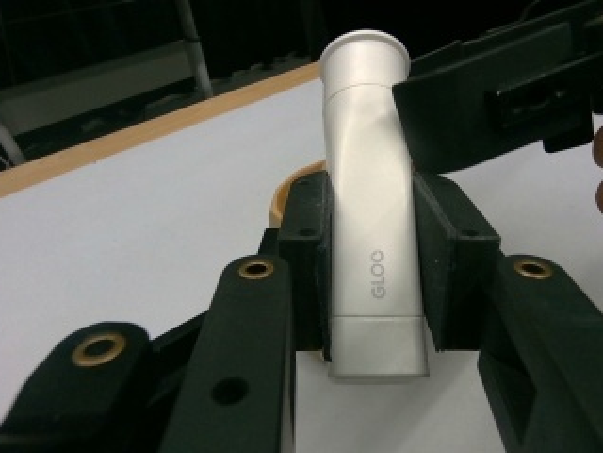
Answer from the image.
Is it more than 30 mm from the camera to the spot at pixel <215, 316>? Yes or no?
Yes.

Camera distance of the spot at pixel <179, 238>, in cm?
30.0 cm.

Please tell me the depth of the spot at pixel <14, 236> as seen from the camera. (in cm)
32.3 cm.

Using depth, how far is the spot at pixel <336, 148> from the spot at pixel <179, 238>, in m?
0.225 m.

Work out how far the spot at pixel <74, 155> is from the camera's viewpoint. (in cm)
45.1 cm.

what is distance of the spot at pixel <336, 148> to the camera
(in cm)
9.7 cm.

